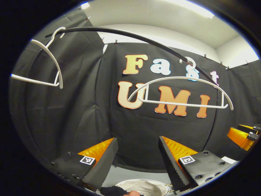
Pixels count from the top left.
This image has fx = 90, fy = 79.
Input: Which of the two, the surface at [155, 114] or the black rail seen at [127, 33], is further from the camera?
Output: the surface at [155, 114]
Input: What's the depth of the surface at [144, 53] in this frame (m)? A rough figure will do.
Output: 0.90 m
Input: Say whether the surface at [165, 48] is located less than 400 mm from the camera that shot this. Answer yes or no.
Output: yes
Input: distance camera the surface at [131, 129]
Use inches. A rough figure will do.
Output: 34 in
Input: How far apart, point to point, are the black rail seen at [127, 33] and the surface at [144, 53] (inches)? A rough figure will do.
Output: 34 in
